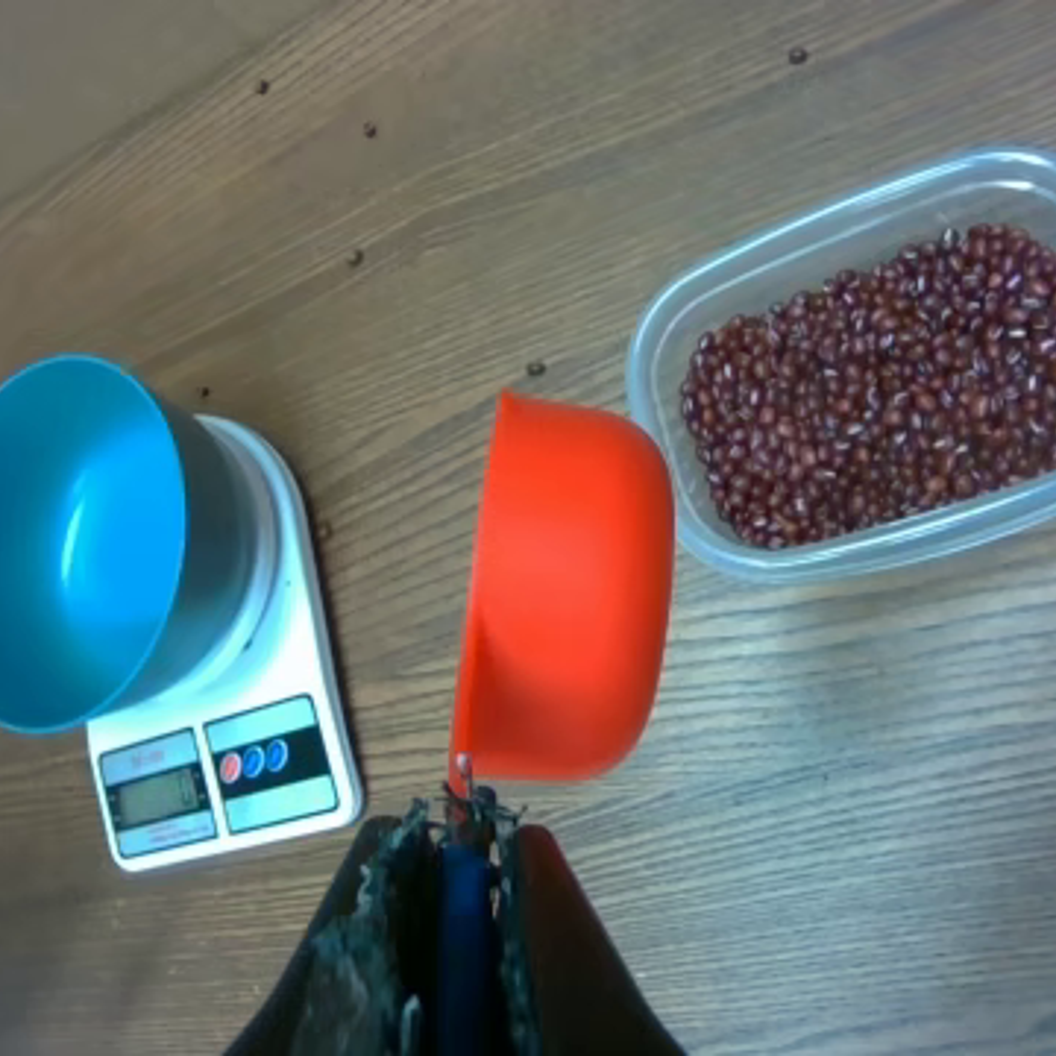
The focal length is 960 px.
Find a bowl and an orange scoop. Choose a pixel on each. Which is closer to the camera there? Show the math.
Bowl: at (1007, 186), depth: about 30.0 cm
Orange scoop: at (550, 708), depth: about 10.9 cm
Comparison: 10.9 < 30.0
Closer: orange scoop
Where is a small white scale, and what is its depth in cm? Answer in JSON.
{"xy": [224, 772], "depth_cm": 46.0}
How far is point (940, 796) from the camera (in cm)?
33.9
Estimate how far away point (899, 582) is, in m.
0.355
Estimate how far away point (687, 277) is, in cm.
33.3
